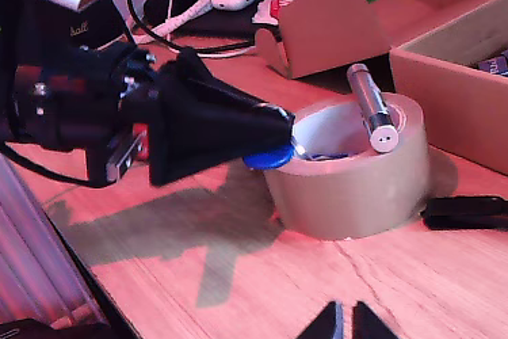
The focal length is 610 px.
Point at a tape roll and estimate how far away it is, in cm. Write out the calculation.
Position in the image: (356, 195)
Edge pixels: (266, 177), (428, 159)
Span in the image = √((428 − 266)² + (177 − 159)²) = 163 px
Actual span ≈ 10.1 cm
Depth = focal length × actual span ÷ span in the image = 610 × 10.1 ÷ 163 = 37.8 cm
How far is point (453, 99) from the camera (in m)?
0.398
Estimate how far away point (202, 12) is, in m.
0.819
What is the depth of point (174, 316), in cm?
35.5
